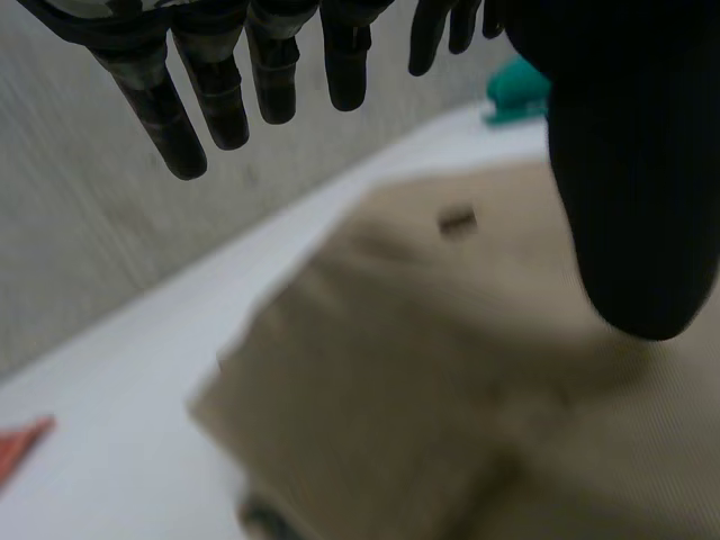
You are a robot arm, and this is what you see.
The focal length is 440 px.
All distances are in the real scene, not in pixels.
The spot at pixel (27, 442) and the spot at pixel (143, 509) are 172mm apart.
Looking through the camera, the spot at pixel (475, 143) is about 564mm away.
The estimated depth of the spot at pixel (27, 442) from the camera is 323mm.
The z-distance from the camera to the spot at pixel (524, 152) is 450mm.
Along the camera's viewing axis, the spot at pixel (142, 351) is 404mm out.
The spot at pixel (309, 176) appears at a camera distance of 728mm.
